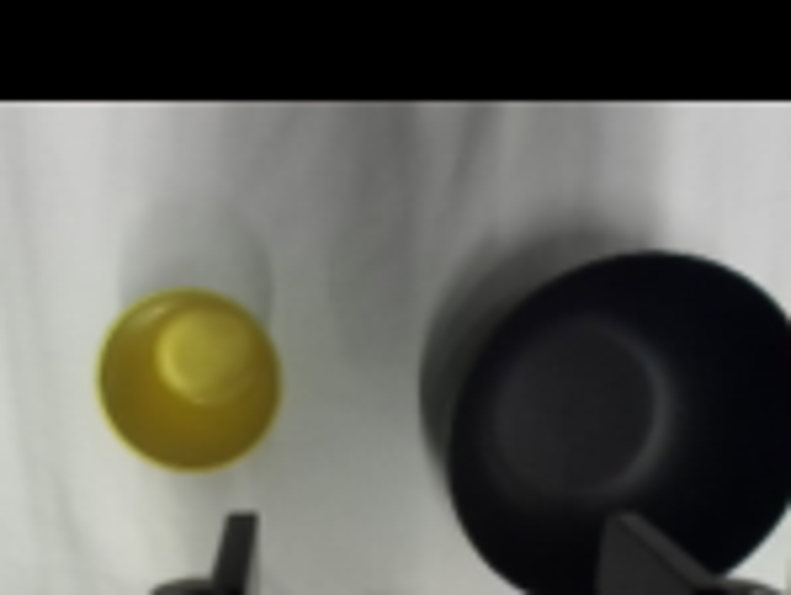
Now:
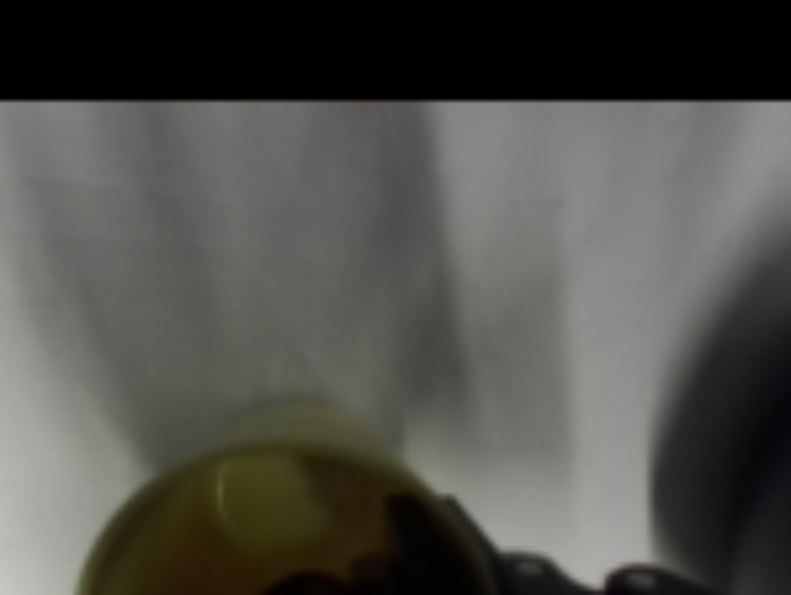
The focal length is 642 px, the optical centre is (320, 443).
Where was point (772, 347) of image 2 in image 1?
[489, 319]
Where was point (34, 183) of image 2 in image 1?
[118, 159]
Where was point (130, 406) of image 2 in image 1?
[140, 283]
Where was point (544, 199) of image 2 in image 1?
[370, 215]
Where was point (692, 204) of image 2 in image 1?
[446, 232]
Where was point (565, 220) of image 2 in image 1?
[380, 228]
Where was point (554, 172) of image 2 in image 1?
[376, 202]
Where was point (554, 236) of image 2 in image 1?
[374, 235]
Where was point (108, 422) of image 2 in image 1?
[127, 290]
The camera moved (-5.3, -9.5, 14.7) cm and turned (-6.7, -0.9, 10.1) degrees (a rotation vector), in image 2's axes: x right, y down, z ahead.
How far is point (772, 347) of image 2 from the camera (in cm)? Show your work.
In image 1: (489, 319)
Lens distortion: small
Corrected for the turn = (489, 319) rotated by (6.7, 0.9, -10.1) degrees = (473, 209)
Disparity in x = 473 - 772 = -299 px
Pixels from centre = 473 - 320 = 153 px
Depth = (focal length * move right - pixels from centre * move ahead) / disparity = (642 * (-5.3) - 153 * 14.7) / (-299) = (-3402.6 - 2249.1) / (-299) = -5651.7 / (-299) = 18.9 cm
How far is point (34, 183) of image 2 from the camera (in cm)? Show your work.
In image 1: (118, 159)
Lens distortion: small
Corrected for the turn = (118, 159) rotated by (6.7, 0.9, -10.1) degrees = (62, 109)
Disparity in y = 109 - 183 = -74 px
Pixels from centre = 109 - 443 = -334 px
Depth = (focal length * move down - pixels from centre * move ahead) / disparity = (642 * (-9.5) - (-334) * 14.7) / (-74) = (-6099 - (-4909.8)) / (-74) = -1189.2 / (-74) = 16.1 cm
